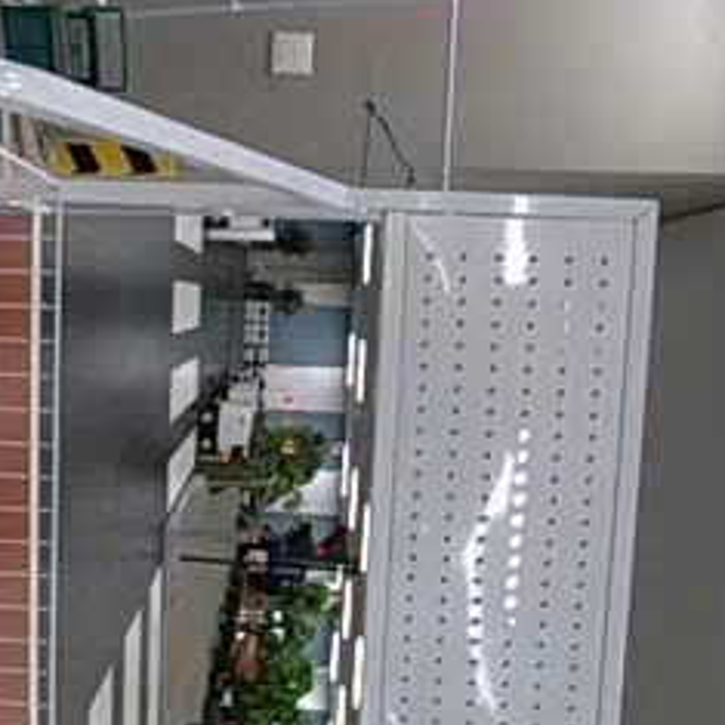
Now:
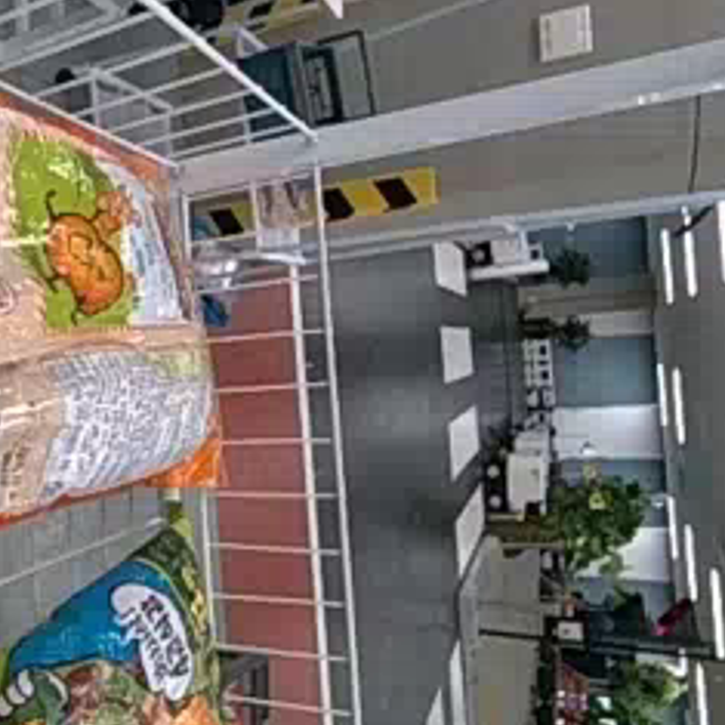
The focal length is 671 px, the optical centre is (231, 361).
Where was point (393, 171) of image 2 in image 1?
[137, 144]
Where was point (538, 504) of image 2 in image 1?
[241, 448]
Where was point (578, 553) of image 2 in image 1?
[269, 491]
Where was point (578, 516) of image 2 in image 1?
[273, 459]
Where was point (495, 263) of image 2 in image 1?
[230, 227]
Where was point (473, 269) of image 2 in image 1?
[210, 230]
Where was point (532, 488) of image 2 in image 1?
[237, 434]
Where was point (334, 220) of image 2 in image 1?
[82, 173]
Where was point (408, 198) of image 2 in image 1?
[150, 167]
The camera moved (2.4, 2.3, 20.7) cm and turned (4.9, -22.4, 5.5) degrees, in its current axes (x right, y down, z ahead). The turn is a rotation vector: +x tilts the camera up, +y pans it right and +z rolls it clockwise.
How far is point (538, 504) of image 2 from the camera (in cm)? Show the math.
In image 1: (241, 448)
Lens distortion: small
Without the rotation = (241, 448) rotated by (-4.9, 22.4, -5.5) degrees = (534, 503)
Disparity in x = 534 - 538 = -4 px, too small to triangulate
Depth ≈ 822.6 cm
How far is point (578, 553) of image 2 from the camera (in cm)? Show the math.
In image 1: (269, 491)
Lens distortion: small
Without the rotation = (269, 491) rotated by (-4.9, 22.4, -5.5) degrees = (575, 552)
Disparity in x = 575 - 578 = -3 px, too small to triangulate
Depth ≈ 782.7 cm
